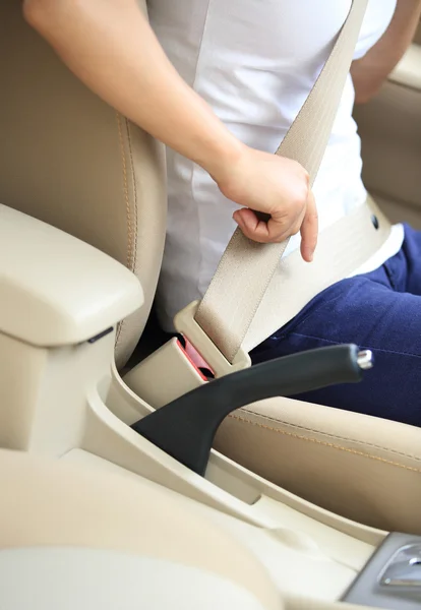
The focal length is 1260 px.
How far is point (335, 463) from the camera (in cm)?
110.9
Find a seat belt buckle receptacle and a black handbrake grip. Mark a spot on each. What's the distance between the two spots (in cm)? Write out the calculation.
Seat belt buckle receptacle: at (181, 363), depth ≈ 111.8 cm
Black handbrake grip: at (239, 391), depth ≈ 105.7 cm
Difference in the image plane ≈ 5.4 cm
Depth difference = 111.8 - 105.7 = 6.1 cm
Distance = √(difference in the image plane² + depth difference²) = √(5.4² + 6.1²) = 8.1 cm
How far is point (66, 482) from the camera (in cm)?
94.3
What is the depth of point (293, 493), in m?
1.143
